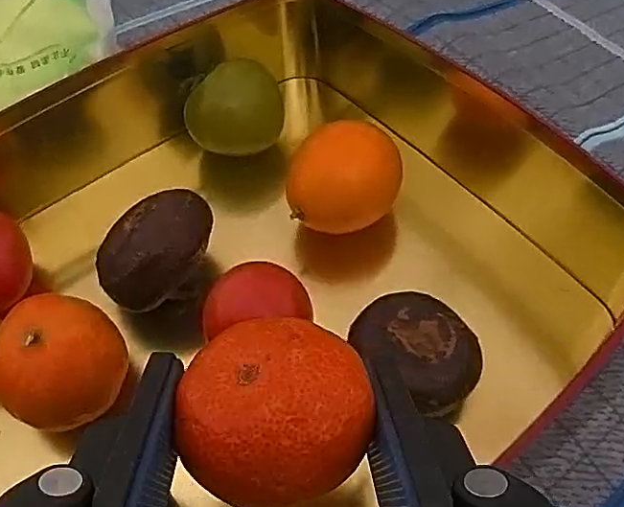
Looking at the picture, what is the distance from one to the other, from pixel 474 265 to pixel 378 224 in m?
0.037

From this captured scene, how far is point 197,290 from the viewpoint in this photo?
192 mm

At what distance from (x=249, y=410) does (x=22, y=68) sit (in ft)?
0.555

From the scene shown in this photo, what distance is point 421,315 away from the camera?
158 mm

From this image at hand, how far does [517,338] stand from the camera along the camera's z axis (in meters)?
0.177

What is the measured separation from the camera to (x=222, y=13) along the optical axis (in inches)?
8.16

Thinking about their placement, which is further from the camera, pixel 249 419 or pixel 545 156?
pixel 545 156

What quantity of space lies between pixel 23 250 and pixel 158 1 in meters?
0.197

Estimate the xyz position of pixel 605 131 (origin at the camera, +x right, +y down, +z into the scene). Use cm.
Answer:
(12.9, -5.1, 23.3)

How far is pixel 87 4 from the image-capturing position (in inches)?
8.63

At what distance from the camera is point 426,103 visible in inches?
7.97

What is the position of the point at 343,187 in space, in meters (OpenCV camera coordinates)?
(0.010, -0.020, 0.181)

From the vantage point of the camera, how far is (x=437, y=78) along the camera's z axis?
189 millimetres

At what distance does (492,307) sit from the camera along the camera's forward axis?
0.184 m

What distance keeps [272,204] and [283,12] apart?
3.06 inches

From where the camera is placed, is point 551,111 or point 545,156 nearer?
point 545,156

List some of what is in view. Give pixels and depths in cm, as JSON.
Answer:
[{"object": "tangerine", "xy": [274, 412], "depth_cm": 9.8}]

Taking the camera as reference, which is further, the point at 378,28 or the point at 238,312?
the point at 378,28
